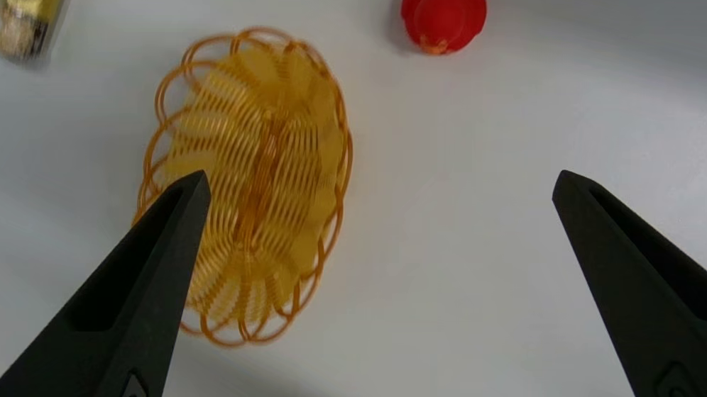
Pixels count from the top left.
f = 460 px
Looking through the camera, the spot at column 492, row 359 is about 29.3 cm away.
The z-distance from the camera to the spot at column 680, row 125 is 25.3 cm.
Between the spot at column 681, row 334 and the spot at column 502, row 305, the greater distance from the camera belongs to the spot at column 502, row 305.
The distance separating the spot at column 492, row 359 and the spot at column 50, row 266 is roughly 33.7 cm.
The spot at column 50, row 266 is at a depth of 35.4 cm.
The spot at column 99, row 212 lies at roughly 33.8 cm from the camera.
